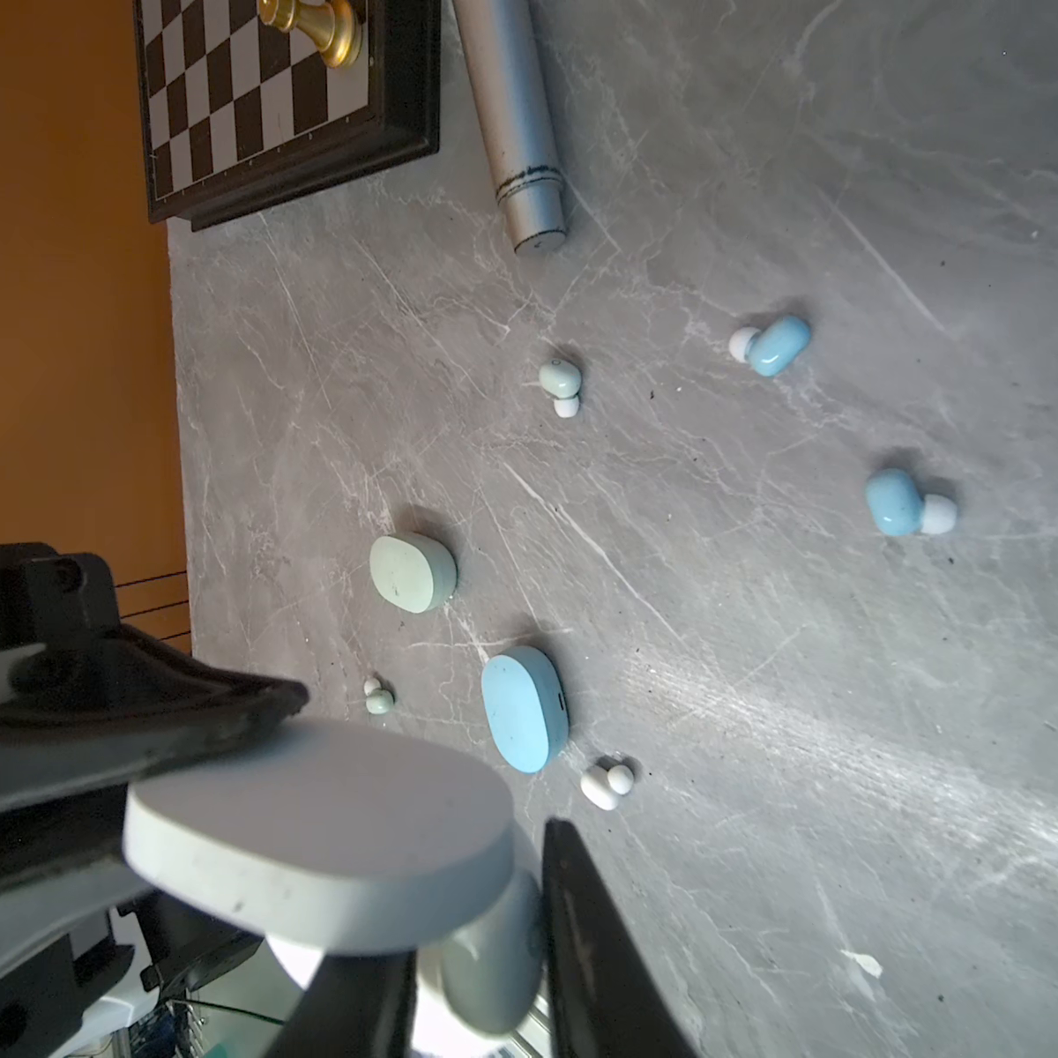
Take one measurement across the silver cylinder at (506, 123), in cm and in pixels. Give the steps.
Actual size ≈ 3.2 cm
Endpoints: (481, 129), (550, 113)
Size in pixels = √((550 − 481)² + (129 − 113)²) = 71 px
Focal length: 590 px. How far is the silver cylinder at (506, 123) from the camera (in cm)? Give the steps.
Depth = focal length × actual size ÷ size in pixels = 590 × 3.2 ÷ 71 = 26.6 cm
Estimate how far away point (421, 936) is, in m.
0.07
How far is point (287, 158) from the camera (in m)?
0.36
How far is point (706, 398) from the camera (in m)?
0.25
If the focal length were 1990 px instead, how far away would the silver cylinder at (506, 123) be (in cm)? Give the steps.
Depth = focal length × actual size ÷ size in pixels = 1990 × 3.2 ÷ 71 = 89.7 cm
